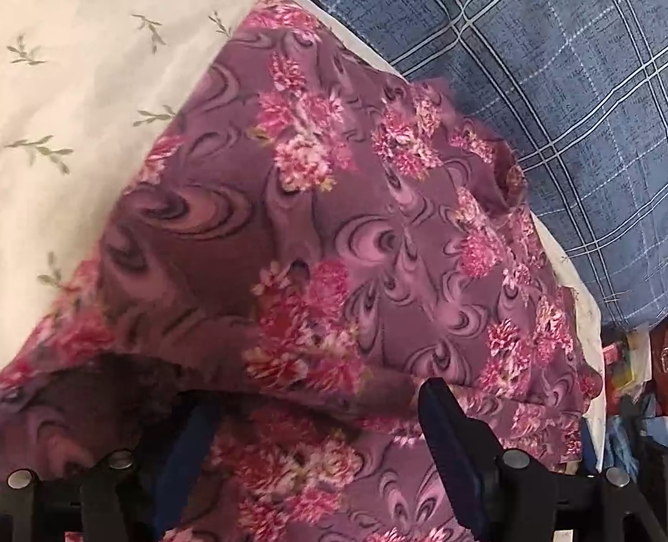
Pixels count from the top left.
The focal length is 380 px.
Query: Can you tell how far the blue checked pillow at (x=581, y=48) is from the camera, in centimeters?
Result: It's 22.2 cm away.
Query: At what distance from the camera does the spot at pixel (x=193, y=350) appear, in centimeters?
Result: About 10.0 cm.
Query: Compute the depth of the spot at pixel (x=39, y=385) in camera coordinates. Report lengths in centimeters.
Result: Approximately 8.0 cm.
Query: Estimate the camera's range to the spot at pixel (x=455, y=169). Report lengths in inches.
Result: Looks like 9.1 in.
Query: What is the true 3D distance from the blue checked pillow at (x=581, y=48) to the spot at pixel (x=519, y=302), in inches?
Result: Approximately 8.8 in.
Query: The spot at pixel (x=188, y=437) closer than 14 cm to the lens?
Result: Yes
